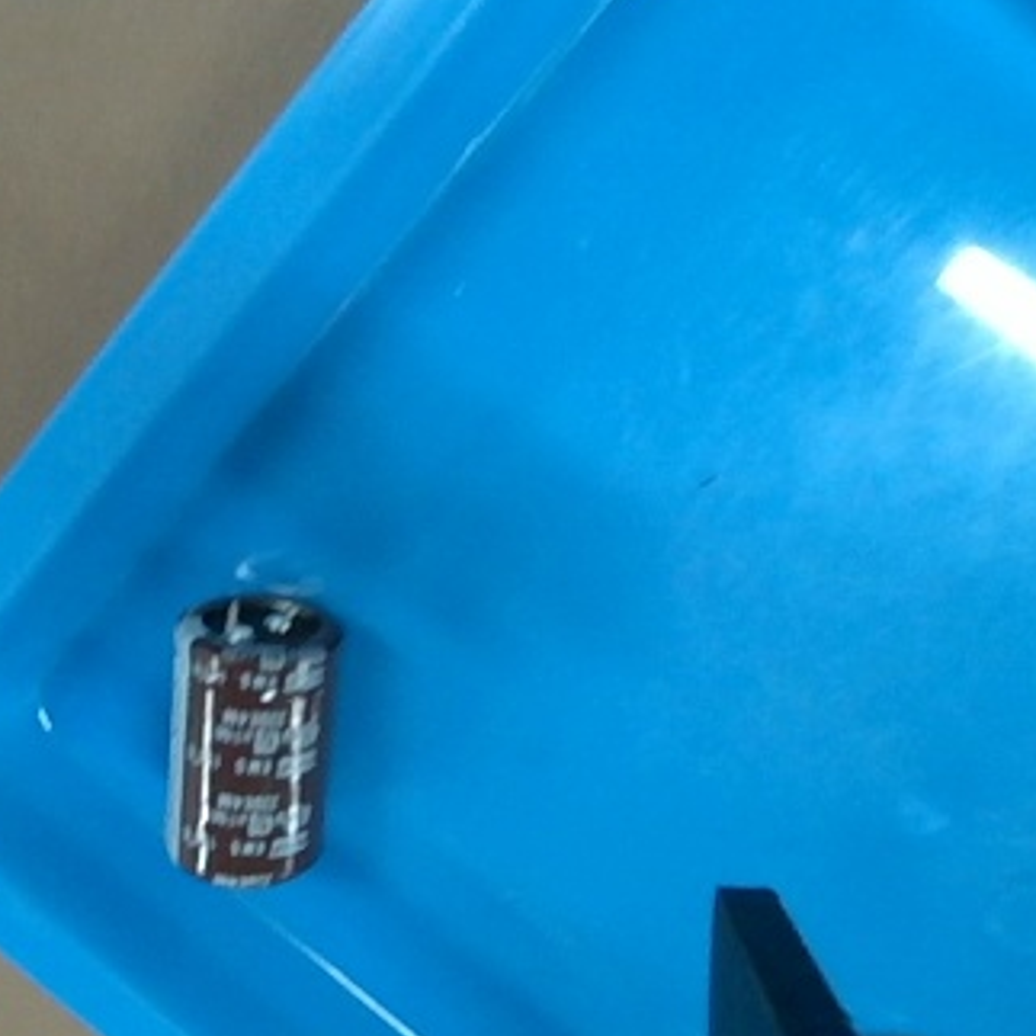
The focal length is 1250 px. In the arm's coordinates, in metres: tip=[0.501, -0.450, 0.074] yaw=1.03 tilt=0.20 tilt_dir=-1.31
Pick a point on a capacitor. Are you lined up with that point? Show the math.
Capacitor: pixel (254, 662)
Spot straight below the gripper: (425, 717)
Offset right in the picture ≈ -0.025 m
Offset up in the picture ≈ 0.021 m
Picture right, in the arm's axes = (cos(yaw), sin(yaw)) = (cos(1.03), sin(1.03)) = (0.515, 0.857)
Picture up, in the arm's axes = (-sin(yaw), cos(yaw)) = (-0.857, 0.515)
Move = offset right · picture right + offset up · picture up = -0.025 · (0.515, 0.857) + 0.021 · (-0.857, 0.515) = (-0.031, -0.011) m
Target = tip + move = (0.501, -0.450) + (-0.031, -0.011) = (0.470, -0.461) m
Length of the move = √((-0.031)² + (-0.011)²) = 0.033 m
Lined up (within 0.02 m)? 0.033 ≥ 0.02, so no
